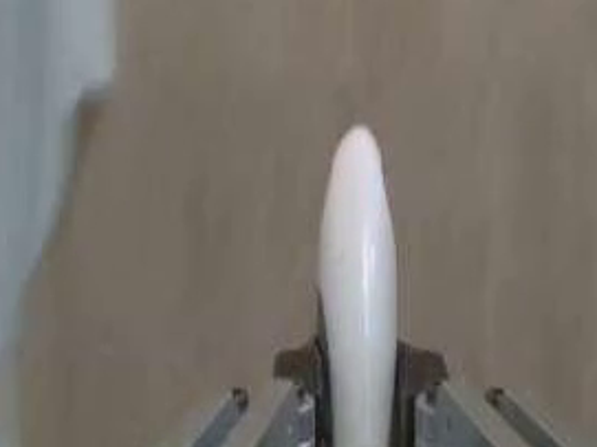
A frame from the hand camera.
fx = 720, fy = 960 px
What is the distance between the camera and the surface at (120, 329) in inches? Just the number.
22.8
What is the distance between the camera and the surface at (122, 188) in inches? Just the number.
22.4
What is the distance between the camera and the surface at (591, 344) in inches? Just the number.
16.8
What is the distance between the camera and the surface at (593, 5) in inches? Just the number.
16.1
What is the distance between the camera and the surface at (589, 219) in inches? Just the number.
16.5
